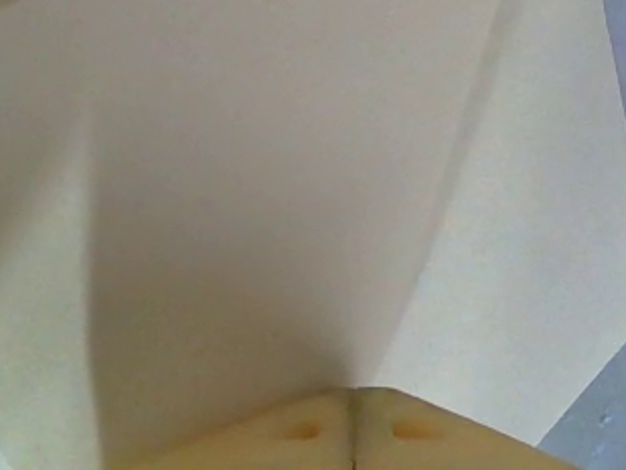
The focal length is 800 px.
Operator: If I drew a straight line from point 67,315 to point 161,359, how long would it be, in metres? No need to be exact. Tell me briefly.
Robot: The real-world distance between point 67,315 and point 161,359 is approximately 0.01 metres.
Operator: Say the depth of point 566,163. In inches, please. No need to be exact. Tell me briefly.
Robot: In camera coordinates, point 566,163 has a depth of 5 inches.
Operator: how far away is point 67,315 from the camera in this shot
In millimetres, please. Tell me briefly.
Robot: Looking through the camera, point 67,315 is about 73 millimetres away.
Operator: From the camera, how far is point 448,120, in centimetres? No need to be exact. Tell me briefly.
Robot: Point 448,120 appears at a camera distance of 10 centimetres.
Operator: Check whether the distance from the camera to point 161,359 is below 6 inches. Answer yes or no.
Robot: yes
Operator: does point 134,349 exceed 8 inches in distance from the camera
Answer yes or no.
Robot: no
